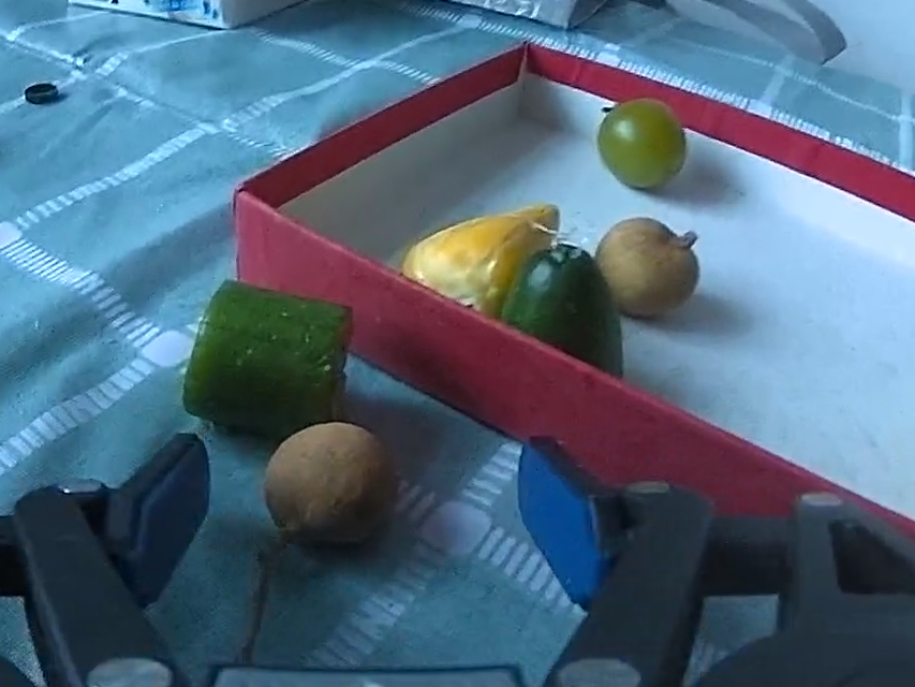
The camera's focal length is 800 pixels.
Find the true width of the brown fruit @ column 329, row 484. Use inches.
1.1
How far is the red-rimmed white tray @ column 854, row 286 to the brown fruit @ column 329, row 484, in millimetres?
214
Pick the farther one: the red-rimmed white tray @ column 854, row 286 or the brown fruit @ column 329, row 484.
red-rimmed white tray
